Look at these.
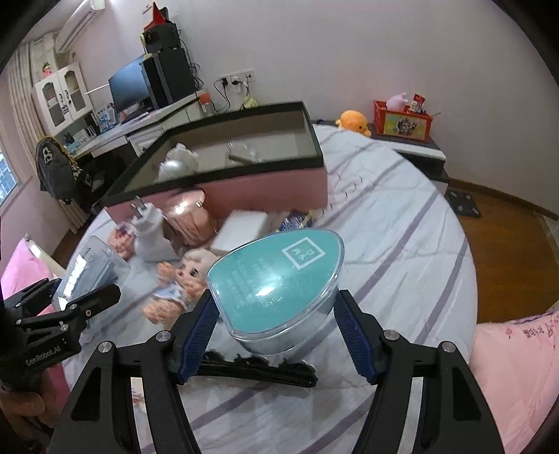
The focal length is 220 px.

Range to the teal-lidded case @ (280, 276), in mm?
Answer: 97 mm
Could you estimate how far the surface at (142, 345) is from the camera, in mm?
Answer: 67 mm
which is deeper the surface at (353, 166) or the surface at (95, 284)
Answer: The surface at (353, 166)
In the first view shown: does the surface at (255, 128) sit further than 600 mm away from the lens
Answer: No
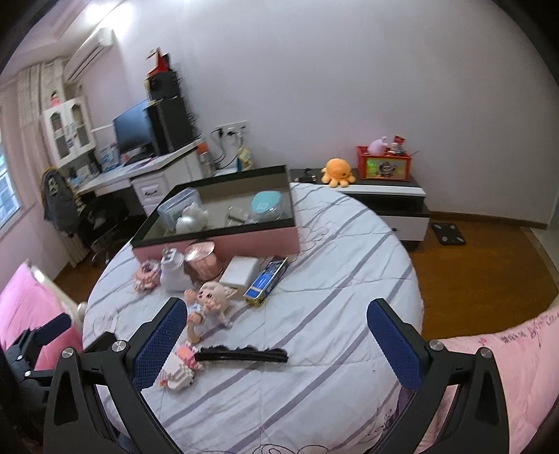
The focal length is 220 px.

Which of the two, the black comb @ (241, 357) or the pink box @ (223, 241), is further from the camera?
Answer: The pink box
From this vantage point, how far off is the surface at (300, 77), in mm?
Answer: 1078 mm
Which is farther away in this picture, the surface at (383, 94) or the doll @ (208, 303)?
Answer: The surface at (383, 94)
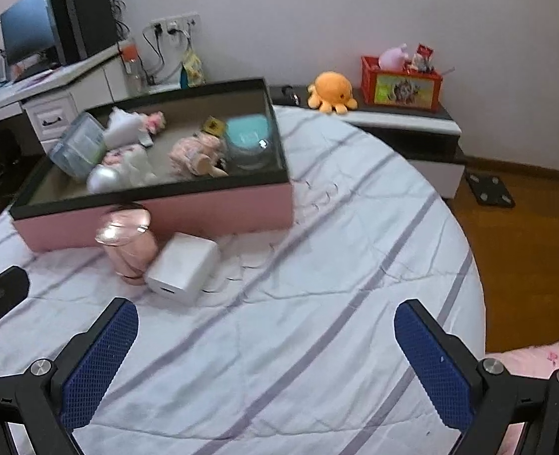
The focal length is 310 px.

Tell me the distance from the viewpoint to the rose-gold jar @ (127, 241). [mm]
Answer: 202 mm
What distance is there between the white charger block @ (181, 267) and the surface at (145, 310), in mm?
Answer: 45 mm
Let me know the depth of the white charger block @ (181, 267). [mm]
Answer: 217 mm
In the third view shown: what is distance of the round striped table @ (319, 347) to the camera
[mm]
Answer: 189 mm
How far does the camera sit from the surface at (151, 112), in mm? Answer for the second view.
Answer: 1036 mm
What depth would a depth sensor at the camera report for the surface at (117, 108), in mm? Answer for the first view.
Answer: 1190 mm
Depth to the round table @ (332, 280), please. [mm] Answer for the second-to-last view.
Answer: 265 mm
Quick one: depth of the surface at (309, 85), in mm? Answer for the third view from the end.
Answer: 1066 mm
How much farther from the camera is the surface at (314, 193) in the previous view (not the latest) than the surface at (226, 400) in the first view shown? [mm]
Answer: 339 mm
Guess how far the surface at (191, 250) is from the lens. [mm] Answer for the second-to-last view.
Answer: 284 mm
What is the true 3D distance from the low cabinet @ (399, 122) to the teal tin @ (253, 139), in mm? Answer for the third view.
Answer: 953 mm
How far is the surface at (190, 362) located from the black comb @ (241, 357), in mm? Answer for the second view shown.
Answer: 56 mm
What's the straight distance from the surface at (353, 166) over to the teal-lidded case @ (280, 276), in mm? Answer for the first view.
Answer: 223 mm
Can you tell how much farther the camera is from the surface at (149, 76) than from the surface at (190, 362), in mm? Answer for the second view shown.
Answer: 765 mm
